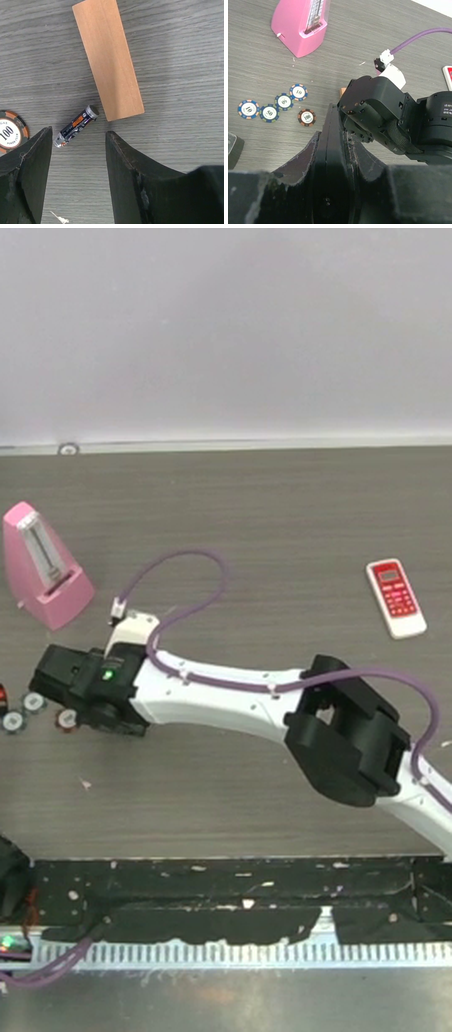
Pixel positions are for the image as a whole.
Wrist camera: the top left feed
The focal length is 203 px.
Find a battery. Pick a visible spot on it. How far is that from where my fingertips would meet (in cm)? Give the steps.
Where the fingertips would meet: pixel (78, 135), depth ≈ 14.9 cm
Battery: pixel (76, 125), depth ≈ 14.7 cm
Forward = object depth − fingertip depth = 14.7 − 14.9 = -0.2 cm
Right of the fingertips ≈ -0.1 cm
Down from the fingertips ≈ -0.7 cm
Total distance = √(forward² + right² + down²) = √((-0.2)² + (-0.1)² + (-0.7)²) = 0.7 cm
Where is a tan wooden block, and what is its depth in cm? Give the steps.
Location: (107, 57)
Edge pixels: (89, 62), (129, 52)
Apparent size = √((129 − 89)² + (62 − 52)²) = 41 px
Real size ≈ 2.5 cm
Distance from the camera = focal length × real size / apparent size = 203 × 2.5 / 41 = 12.4 cm
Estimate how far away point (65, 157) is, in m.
0.170
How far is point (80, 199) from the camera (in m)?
0.182
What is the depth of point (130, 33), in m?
0.128
